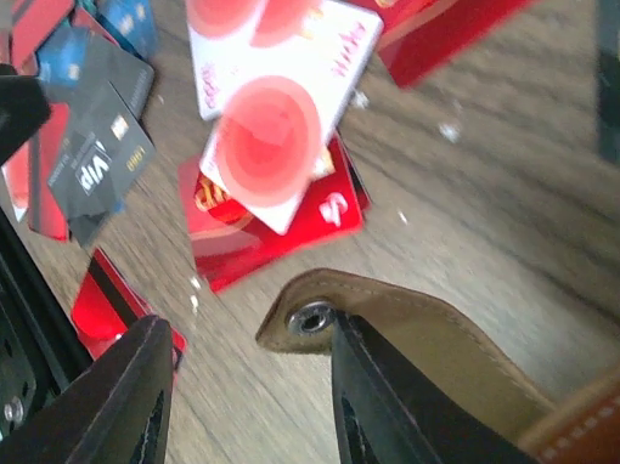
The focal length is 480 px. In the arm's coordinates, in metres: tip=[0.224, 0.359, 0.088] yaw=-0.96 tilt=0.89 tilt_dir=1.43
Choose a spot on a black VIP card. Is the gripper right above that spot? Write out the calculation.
Black VIP card: pixel (614, 112)
Going straight down, the gripper lands at: (279, 336)
Gap right in the picture ≈ 0.056 m
Gap up in the picture ≈ 0.052 m
Picture right, in the arm's axes = (cos(yaw), sin(yaw)) = (cos(-0.96), sin(-0.96)) = (0.574, -0.819)
Picture up, in the arm's axes = (-sin(yaw), cos(yaw)) = (0.819, 0.574)
Move = gap right · picture right + gap up · picture up = 0.056 · (0.574, -0.819) + 0.052 · (0.819, 0.574) = (0.075, -0.016) m
Goal = tip + move = (0.224, 0.359) + (0.075, -0.016) = (0.299, 0.343) m
Distance to move = √(0.075² + (-0.016)²) = 0.077 m
Lined up (within 0.02 m)? 0.077 ≥ 0.02, so no
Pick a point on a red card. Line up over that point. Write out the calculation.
Red card: pixel (108, 306)
Going straight down, the gripper lands at: (279, 336)
Gap right in the picture ≈ -0.170 m
Gap up in the picture ≈ -0.019 m, after correcting for the viewing angle (in raw pixels, the point is above the landing spot)
Picture right, in the arm's axes = (cos(yaw), sin(yaw)) = (cos(-0.96), sin(-0.96)) = (0.574, -0.819)
Picture up, in the arm's axes = (-sin(yaw), cos(yaw)) = (0.819, 0.574)
Move = gap right · picture right + gap up · picture up = -0.170 · (0.574, -0.819) + (-0.019) · (0.819, 0.574) = (-0.113, 0.128) m
Goal = tip + move = (0.224, 0.359) + (-0.113, 0.128) = (0.111, 0.487) m
Distance to move = √((-0.113)² + 0.128²) = 0.171 m
Lined up before moving (within 0.02 m)? 0.171 ≥ 0.02, so no
